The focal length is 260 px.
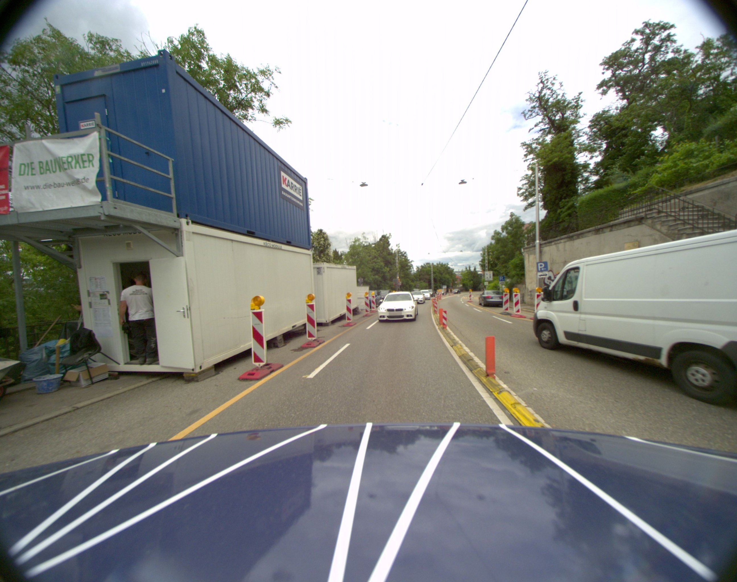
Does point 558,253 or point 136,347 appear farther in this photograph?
point 558,253

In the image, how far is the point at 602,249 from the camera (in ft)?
40.6

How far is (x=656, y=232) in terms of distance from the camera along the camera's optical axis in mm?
9519

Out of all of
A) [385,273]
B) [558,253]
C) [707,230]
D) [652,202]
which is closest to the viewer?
[707,230]

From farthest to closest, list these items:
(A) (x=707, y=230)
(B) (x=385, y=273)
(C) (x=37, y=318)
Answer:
1. (B) (x=385, y=273)
2. (A) (x=707, y=230)
3. (C) (x=37, y=318)

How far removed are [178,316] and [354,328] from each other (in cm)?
769

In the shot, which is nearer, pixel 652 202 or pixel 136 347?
pixel 136 347

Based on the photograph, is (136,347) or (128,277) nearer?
(136,347)

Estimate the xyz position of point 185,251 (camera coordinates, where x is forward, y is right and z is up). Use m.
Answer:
(4.66, -3.32, 0.76)

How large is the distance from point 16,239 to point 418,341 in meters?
8.58

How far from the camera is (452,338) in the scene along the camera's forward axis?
804 centimetres

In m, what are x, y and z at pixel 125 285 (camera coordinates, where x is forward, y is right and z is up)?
(5.76, -5.45, 0.18)

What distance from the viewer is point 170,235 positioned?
14.3 feet

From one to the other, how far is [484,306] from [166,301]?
22.0 meters

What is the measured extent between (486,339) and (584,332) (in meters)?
3.10

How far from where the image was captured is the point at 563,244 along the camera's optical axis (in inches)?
615

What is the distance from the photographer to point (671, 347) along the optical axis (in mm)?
3562

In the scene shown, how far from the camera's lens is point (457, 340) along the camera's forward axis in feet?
26.4

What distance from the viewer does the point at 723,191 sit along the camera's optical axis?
28.3 ft

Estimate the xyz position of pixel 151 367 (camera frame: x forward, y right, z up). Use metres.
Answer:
(5.02, -4.24, -1.42)

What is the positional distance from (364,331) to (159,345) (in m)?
7.11

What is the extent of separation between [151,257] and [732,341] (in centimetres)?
835

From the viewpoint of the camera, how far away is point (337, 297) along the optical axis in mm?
13632
